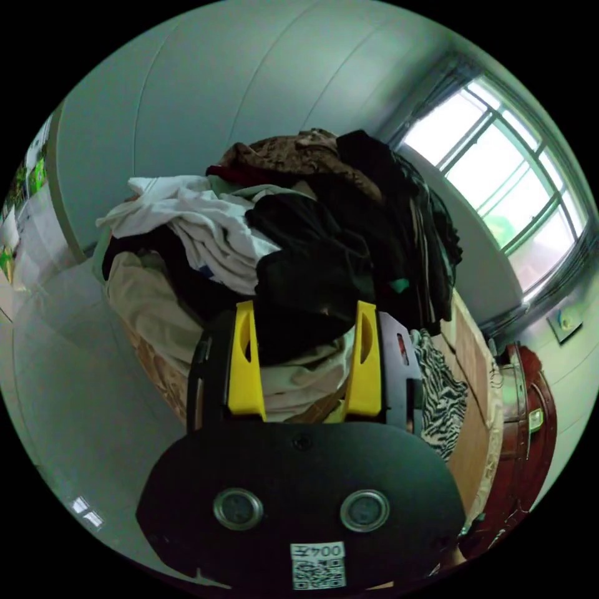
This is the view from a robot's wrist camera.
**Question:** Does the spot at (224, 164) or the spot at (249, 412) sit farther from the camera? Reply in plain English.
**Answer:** That would be the spot at (224, 164).

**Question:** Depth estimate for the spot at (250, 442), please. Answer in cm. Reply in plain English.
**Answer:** 4.4cm from the camera.

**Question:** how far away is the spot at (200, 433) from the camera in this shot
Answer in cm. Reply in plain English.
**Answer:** The camera is 4.5cm from the spot at (200, 433).

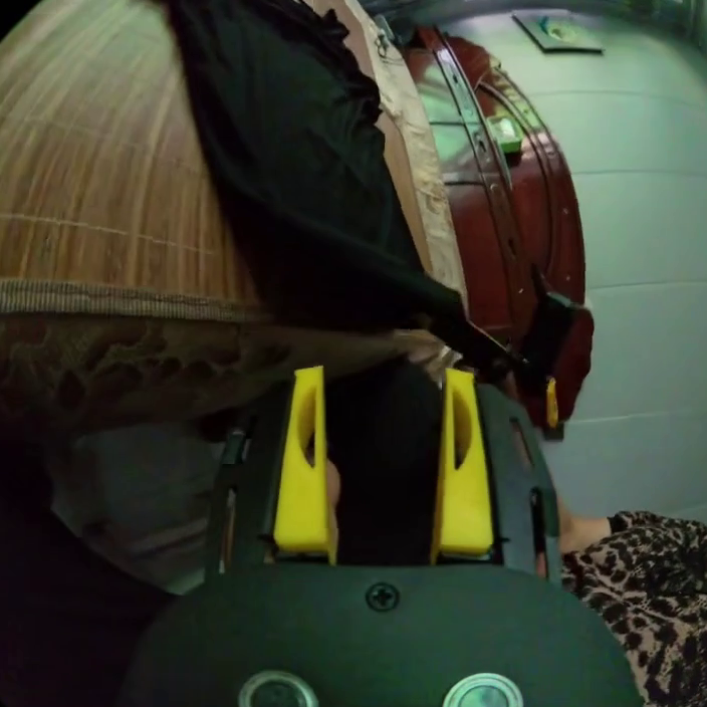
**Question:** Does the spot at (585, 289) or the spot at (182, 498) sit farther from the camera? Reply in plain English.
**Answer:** That would be the spot at (585, 289).

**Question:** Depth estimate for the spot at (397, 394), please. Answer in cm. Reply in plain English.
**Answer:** 46.8cm from the camera.

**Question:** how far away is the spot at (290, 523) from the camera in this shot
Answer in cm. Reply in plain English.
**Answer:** The camera is 6.3cm from the spot at (290, 523).

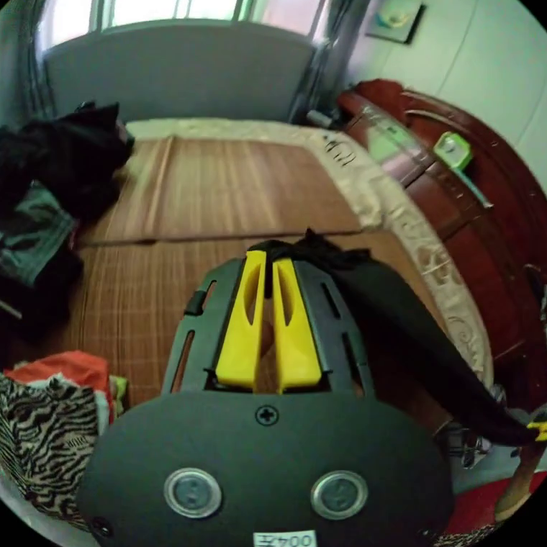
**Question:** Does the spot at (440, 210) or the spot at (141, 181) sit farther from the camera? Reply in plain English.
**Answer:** That would be the spot at (440, 210).

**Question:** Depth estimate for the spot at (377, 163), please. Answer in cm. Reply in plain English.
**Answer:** 103.0cm from the camera.

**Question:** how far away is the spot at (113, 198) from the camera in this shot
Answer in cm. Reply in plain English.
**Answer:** The camera is 51.4cm from the spot at (113, 198).

